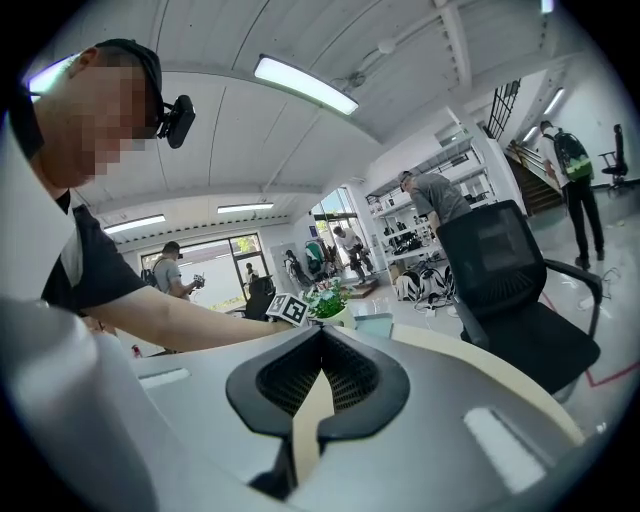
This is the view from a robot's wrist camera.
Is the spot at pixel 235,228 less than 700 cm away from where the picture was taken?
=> Yes
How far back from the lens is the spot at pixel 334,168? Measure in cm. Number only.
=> 313.6
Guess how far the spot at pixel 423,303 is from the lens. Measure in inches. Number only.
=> 66.9
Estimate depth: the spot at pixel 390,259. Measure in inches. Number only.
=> 92.6
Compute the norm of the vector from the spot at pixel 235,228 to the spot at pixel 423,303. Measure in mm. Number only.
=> 4684
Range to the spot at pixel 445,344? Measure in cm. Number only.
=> 23.2
